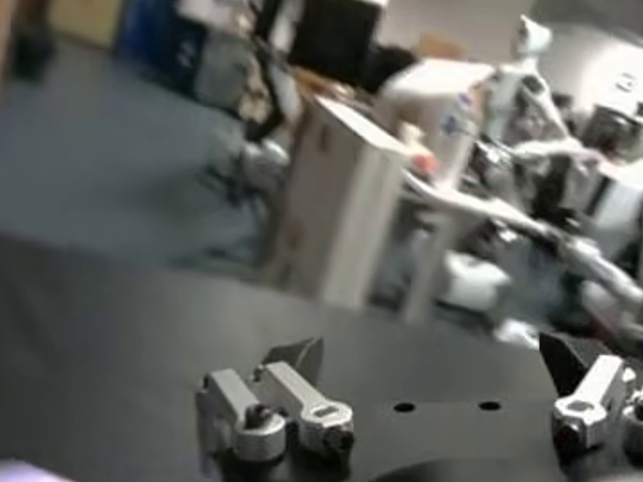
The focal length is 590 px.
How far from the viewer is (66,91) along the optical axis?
4.797 m

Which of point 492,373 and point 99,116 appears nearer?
point 492,373

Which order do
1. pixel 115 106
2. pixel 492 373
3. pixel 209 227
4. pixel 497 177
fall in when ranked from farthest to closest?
pixel 115 106 > pixel 209 227 > pixel 497 177 > pixel 492 373

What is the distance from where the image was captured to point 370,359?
0.570 meters

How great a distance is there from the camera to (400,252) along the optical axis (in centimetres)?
360.3

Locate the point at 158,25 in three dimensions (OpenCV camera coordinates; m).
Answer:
(-1.937, -2.594, 7.298)

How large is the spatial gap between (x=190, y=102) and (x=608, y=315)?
4952 millimetres

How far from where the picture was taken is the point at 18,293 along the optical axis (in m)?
0.498

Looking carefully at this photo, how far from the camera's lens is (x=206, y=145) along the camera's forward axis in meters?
4.648

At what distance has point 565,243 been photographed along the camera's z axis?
5.561ft

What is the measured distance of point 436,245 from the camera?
5.338 ft

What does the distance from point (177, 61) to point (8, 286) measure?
643.3cm

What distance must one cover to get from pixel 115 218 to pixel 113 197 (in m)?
0.267

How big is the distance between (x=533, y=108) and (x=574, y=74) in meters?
4.074

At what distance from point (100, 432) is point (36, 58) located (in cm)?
496.5

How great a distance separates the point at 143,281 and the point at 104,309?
0.217ft

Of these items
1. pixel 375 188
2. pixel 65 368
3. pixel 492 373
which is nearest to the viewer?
pixel 65 368

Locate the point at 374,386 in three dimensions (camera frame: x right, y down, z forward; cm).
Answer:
(4.8, 12.8, 52.6)

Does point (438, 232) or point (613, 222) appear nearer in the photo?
point (438, 232)

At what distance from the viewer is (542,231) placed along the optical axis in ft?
5.387

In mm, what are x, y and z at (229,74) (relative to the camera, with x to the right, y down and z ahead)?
(-922, -1716, 6150)

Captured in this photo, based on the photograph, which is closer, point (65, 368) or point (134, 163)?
point (65, 368)

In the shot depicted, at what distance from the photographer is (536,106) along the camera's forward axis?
2.715 m
